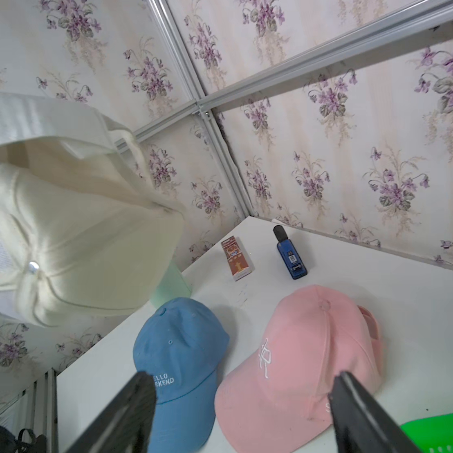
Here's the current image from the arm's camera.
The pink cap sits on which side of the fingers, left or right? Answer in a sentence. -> To grasp the pink cap, the jaws have to slide right.
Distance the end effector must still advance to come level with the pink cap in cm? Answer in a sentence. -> In the gripper's forward direction, the gap from the tips to the pink cap measures 21.2 cm.
